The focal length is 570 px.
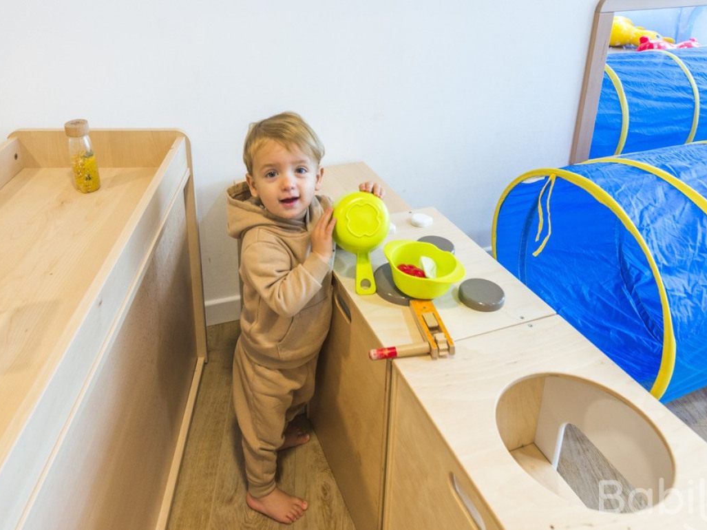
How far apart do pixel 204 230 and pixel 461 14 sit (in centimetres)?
99

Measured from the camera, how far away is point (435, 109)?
179 cm

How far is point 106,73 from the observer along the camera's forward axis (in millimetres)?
1403

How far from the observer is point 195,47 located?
1.44 m

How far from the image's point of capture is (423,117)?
5.86ft

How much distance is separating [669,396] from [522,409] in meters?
0.57

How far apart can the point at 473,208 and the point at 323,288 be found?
44.1 inches

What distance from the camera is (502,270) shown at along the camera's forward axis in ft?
3.55

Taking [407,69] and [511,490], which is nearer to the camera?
[511,490]

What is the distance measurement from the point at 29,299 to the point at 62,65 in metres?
0.74

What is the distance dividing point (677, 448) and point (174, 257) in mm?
1048

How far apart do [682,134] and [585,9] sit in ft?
2.26

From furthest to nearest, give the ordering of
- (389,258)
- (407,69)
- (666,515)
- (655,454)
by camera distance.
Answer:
1. (407,69)
2. (389,258)
3. (655,454)
4. (666,515)

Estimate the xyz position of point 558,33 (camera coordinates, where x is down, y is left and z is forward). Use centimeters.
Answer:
(-75, -66, 184)

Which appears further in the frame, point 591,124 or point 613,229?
point 591,124

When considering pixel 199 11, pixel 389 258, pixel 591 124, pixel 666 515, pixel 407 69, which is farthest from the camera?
pixel 591 124

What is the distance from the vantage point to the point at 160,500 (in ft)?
3.94

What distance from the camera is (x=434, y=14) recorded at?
1.64 metres

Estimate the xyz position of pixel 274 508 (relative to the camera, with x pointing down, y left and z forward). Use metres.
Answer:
(0.53, 0.17, 1.24)

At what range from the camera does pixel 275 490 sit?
127cm

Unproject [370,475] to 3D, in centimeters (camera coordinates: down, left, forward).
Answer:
(40, -3, 107)

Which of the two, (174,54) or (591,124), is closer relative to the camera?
(174,54)

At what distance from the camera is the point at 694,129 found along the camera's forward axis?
84.3 inches
